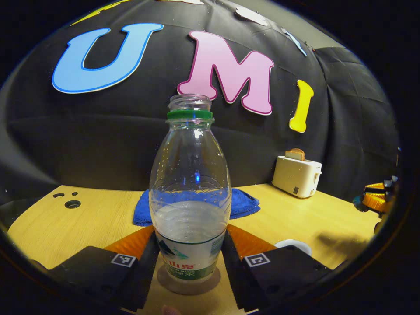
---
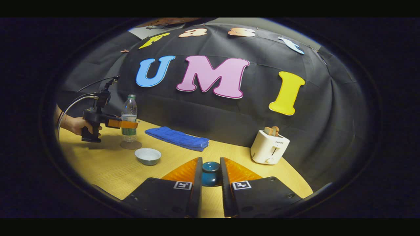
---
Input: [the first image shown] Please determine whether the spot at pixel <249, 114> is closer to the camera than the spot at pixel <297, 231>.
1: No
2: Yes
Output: 1
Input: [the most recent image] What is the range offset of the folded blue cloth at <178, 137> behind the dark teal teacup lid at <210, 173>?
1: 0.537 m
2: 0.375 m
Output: 2
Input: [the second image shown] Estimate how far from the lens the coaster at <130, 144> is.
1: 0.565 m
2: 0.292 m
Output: 2
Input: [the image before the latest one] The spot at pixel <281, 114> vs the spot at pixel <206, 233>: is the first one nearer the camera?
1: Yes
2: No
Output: 2
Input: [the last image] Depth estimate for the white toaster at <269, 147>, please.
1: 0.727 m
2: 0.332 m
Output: 2
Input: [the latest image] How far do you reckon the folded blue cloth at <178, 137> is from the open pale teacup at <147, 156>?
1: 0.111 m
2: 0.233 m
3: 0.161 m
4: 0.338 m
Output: 2
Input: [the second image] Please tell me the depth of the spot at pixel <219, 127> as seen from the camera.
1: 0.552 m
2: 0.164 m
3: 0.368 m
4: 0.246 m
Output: 1
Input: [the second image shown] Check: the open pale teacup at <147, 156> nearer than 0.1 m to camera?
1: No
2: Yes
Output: 1
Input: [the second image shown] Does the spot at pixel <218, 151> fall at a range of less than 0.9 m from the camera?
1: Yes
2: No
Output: 1
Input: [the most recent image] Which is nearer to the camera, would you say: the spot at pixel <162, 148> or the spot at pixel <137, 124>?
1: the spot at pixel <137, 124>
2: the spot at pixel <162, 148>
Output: 1
